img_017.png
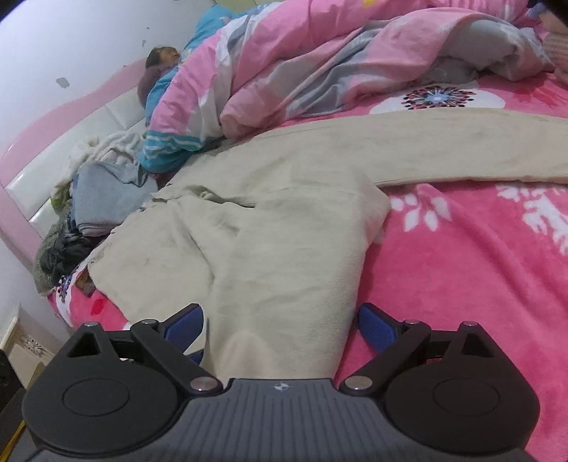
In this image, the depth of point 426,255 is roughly 6.3in.
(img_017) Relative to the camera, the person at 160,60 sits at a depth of 39.8in.
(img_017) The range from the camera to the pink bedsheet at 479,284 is 4.9in.
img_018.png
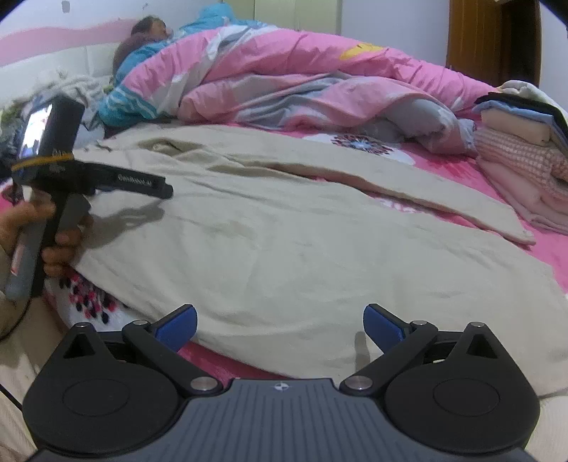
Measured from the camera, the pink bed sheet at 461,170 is 18.8in away.
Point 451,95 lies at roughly 20.7in from the camera.
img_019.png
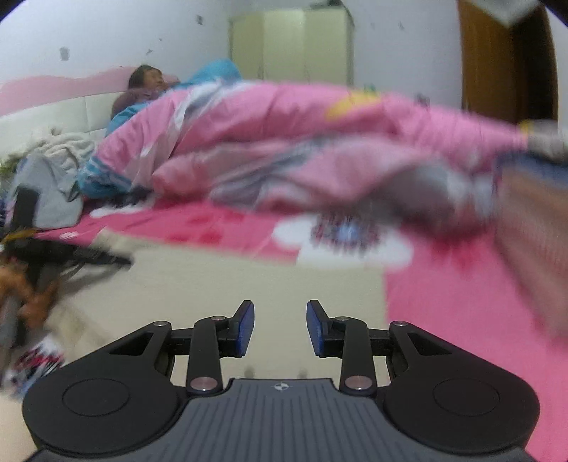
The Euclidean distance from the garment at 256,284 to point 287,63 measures 83.7in.
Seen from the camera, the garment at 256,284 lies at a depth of 9.3in.
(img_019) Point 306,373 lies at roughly 6.2in from the camera.
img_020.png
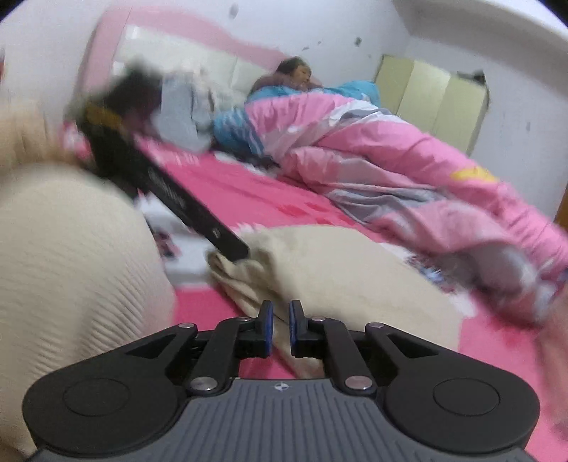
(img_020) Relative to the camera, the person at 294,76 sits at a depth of 49.4in.
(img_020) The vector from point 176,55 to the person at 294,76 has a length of 25.5in.
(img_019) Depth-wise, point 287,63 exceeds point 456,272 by 60.0in.
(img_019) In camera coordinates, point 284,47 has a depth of 66.8in.
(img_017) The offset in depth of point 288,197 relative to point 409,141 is -3.4in.
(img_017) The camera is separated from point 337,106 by 18.4in.
